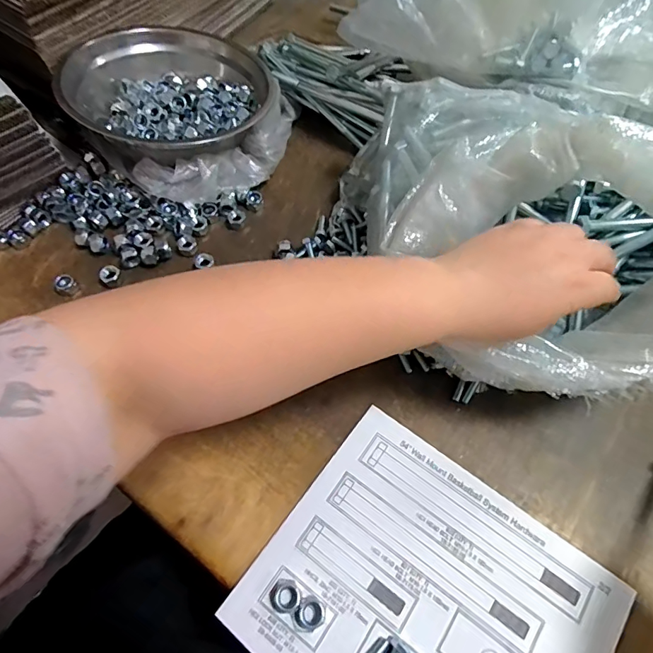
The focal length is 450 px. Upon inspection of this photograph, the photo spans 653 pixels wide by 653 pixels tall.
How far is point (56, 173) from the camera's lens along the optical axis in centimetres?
46.5

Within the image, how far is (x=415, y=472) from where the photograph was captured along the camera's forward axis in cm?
35.4

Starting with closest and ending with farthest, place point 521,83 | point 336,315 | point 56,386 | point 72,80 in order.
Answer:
point 56,386, point 336,315, point 521,83, point 72,80

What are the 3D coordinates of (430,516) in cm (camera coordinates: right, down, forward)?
(7.8, 14.3, 33.9)

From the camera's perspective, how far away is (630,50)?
428 millimetres

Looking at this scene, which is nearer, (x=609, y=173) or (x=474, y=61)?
(x=609, y=173)

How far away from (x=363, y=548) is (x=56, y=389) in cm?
24.6

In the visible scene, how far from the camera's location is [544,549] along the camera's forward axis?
328mm

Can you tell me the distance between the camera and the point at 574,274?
258mm

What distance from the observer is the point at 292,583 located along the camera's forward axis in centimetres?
31.1

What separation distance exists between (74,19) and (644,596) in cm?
71.5

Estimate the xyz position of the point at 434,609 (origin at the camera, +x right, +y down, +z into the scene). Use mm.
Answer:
(74, 195, 309)

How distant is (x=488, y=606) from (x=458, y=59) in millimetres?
458

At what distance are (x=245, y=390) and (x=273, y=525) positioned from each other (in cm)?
15.1

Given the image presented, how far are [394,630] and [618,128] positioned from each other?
0.344m

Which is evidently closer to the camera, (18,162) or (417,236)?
(417,236)

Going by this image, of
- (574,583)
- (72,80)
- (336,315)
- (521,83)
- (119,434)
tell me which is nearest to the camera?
(119,434)

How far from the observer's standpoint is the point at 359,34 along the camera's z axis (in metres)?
0.421

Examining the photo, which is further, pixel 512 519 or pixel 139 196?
pixel 139 196

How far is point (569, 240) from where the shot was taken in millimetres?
272

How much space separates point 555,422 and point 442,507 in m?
0.121

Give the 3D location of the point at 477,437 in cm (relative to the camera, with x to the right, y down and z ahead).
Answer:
(12.4, 9.1, 37.0)

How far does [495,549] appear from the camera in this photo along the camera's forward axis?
0.328m
